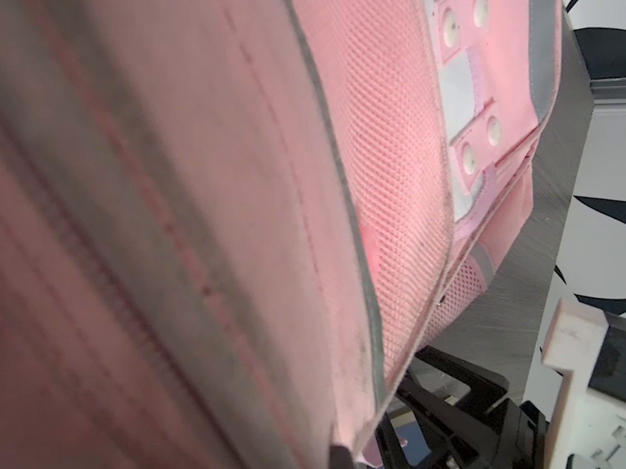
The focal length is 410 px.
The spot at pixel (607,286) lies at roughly 24 inches from the camera.
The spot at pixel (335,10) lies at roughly 4 inches from the camera.
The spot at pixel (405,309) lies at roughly 6 inches from the camera.
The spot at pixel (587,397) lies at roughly 8 inches from the camera.
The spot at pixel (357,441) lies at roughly 4 inches from the camera.
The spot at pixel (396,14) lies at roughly 4 inches from the camera.
